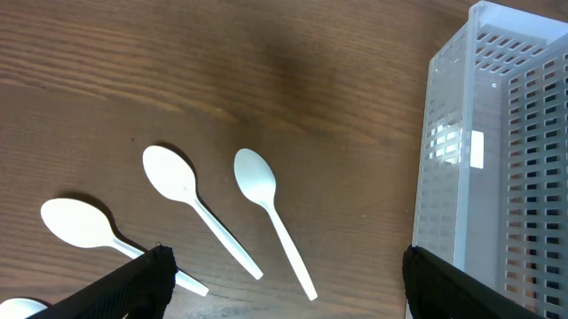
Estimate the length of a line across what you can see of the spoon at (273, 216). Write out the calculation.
Real size ≈ 17.1 cm
Endpoints: (240, 149), (314, 298)
Size in pixels = √((314 - 240)² + (298 - 149)²) = 166 px
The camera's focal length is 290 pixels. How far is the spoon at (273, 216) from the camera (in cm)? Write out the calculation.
Depth = focal length · real size / size in pixels = 290 · 17.1 / 166 = 29.9 cm
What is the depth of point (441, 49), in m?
0.34
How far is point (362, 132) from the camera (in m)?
0.33
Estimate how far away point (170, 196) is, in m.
0.29
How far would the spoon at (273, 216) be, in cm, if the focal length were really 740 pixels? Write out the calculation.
Depth = focal length · real size / size in pixels = 740 · 17.1 / 166 = 76.2 cm
